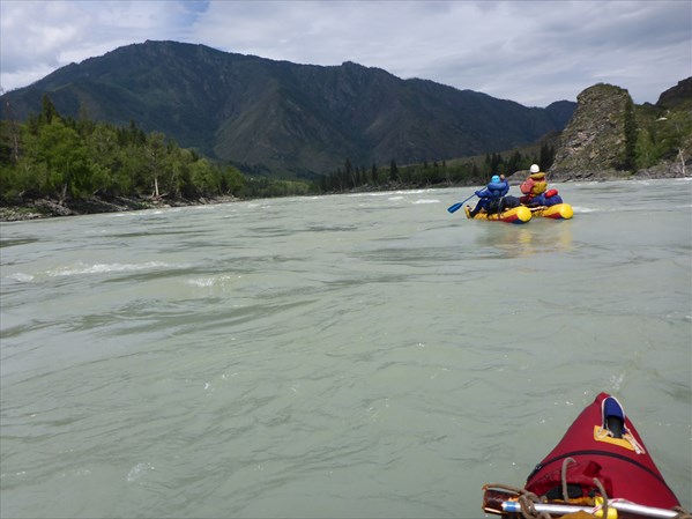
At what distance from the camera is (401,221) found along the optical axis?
27.1m

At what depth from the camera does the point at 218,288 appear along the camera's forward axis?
11.3 m

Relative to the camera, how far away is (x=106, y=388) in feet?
19.7

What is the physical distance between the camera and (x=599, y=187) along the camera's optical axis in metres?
64.5

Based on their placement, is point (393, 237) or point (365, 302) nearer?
point (365, 302)

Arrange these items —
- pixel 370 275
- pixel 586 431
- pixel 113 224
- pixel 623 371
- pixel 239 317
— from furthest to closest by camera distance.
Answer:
pixel 113 224
pixel 370 275
pixel 239 317
pixel 623 371
pixel 586 431

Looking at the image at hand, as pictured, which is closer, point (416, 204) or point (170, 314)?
point (170, 314)

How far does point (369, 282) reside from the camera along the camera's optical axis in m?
11.2

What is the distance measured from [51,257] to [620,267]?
63.8 feet

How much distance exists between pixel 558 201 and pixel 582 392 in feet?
64.4

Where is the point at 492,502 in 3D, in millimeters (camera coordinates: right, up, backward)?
(703, -1162, -2349)

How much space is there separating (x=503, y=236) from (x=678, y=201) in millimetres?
18442

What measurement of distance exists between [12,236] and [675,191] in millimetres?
50485

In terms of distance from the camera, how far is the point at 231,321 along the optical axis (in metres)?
8.49

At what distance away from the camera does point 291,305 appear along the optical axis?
31.0ft

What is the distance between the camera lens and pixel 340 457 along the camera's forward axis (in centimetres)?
434

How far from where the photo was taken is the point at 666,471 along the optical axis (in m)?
3.83

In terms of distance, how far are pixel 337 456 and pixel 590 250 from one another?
38.8 ft

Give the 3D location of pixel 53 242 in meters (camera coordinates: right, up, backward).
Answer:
(-15.39, 0.91, -25.83)

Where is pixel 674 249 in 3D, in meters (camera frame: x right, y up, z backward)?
(8.86, 0.28, -13.23)

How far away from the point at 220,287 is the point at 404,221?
55.7 ft

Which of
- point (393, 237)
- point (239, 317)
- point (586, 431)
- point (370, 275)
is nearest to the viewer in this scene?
point (586, 431)

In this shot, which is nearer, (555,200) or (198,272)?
(198,272)
